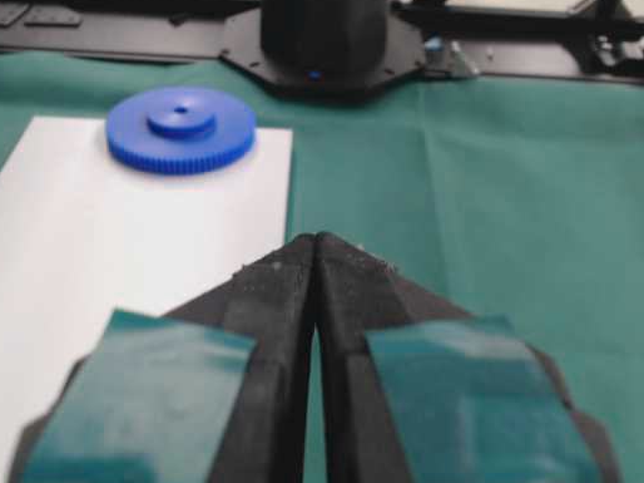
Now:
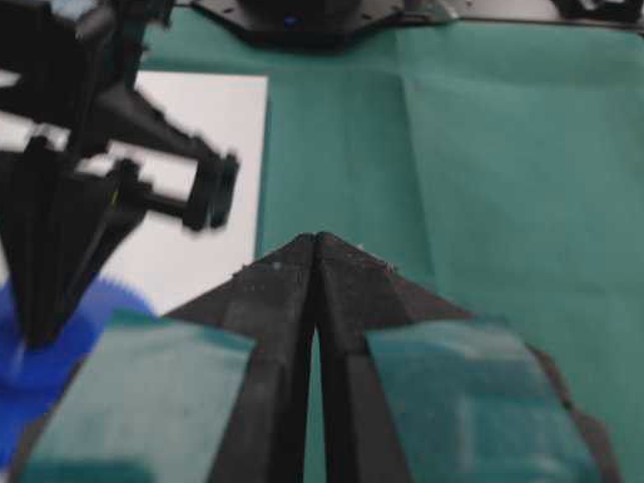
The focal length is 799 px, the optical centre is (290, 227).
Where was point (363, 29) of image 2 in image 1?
[386, 84]
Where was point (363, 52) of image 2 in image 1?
[386, 106]
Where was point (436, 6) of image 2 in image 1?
[458, 61]
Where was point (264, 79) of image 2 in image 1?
[289, 132]
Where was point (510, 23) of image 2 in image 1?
[531, 78]
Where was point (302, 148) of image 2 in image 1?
[325, 202]
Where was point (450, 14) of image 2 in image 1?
[471, 69]
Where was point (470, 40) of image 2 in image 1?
[491, 96]
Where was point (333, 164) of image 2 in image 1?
[356, 219]
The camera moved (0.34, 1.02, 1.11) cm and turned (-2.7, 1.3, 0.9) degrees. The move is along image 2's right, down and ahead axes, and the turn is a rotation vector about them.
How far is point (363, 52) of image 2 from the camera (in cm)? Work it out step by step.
In image 1: (386, 106)
Lens distortion: small
Corrected for the turn = (386, 106) rotated by (2.7, -1.3, -0.9) degrees = (366, 66)
Parallax in y = 66 − 52 = 14 px
Pixels from centre = 66 − 227 = -161 px
Depth = (focal length × move down − pixels from centre × move ahead) ÷ parallax = (799 × 1.02 − (-161) × 1.11) ÷ 14 = (814.98 − (-178.71)) ÷ 14 = 993.69 ÷ 14 = 71.0 cm
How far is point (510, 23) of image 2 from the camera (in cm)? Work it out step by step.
In image 1: (531, 78)
Lens distortion: small
Corrected for the turn = (531, 78) rotated by (2.7, -1.3, -0.9) degrees = (511, 36)
Parallax in y = 36 − 23 = 13 px
Pixels from centre = 36 − 227 = -191 px
Depth = (focal length × move down − pixels from centre × move ahead) ÷ parallax = (799 × 1.02 − (-191) × 1.11) ÷ 13 = (814.98 − (-212.01)) ÷ 13 = 1026.99 ÷ 13 = 79.0 cm
